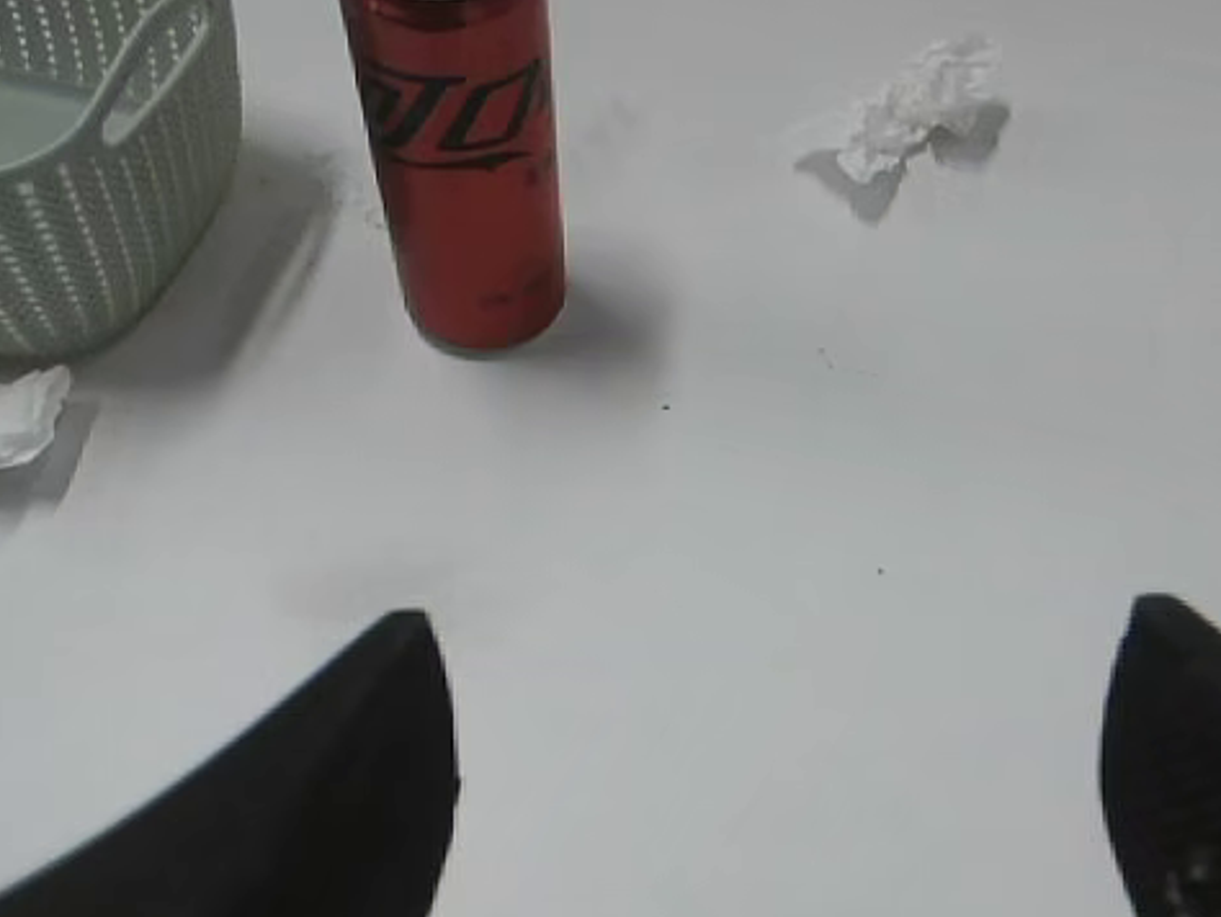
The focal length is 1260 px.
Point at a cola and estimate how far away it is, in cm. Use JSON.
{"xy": [459, 127], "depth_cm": 36.4}
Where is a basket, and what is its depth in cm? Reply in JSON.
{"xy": [88, 158], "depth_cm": 36.9}
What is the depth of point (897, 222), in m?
0.500
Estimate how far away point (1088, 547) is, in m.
0.415
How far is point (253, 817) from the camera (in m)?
0.083
